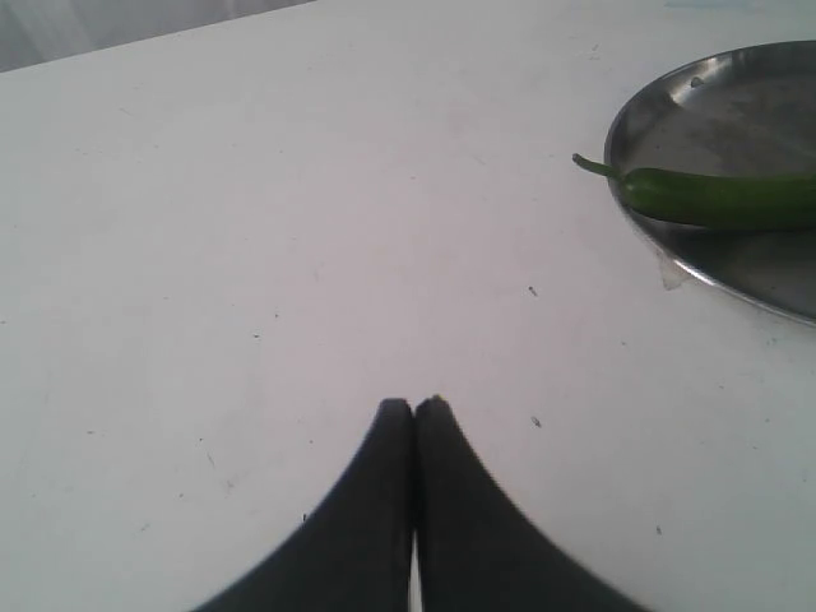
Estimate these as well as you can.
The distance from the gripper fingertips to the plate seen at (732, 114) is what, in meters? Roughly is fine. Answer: Looks like 0.36 m.
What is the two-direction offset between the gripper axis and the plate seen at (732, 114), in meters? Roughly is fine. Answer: Move 0.20 m to the right and 0.03 m up.
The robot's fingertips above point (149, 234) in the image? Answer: No.
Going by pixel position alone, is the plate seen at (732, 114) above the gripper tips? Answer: Yes.
